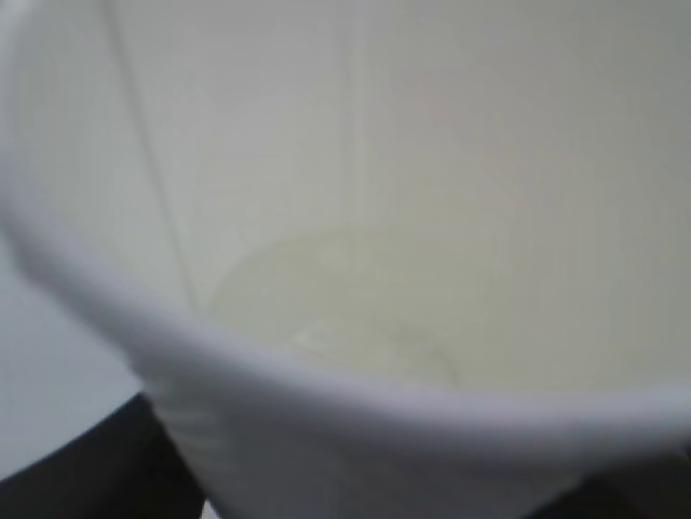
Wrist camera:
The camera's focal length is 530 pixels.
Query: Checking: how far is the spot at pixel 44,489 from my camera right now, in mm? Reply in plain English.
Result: The spot at pixel 44,489 has a depth from the camera of 68 millimetres.
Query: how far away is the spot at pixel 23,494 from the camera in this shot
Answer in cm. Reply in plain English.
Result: Measured from the camera, the spot at pixel 23,494 is 6.6 centimetres away.
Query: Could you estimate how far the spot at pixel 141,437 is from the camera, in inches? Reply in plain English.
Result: Measured from the camera, the spot at pixel 141,437 is 3.2 inches away.
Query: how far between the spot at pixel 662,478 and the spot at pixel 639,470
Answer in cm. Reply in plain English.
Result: The vector from the spot at pixel 662,478 to the spot at pixel 639,470 has a length of 0.5 centimetres.
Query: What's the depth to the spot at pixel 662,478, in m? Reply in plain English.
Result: The z-distance from the camera to the spot at pixel 662,478 is 0.070 metres.
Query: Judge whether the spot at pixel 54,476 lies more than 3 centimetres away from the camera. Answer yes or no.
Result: Yes
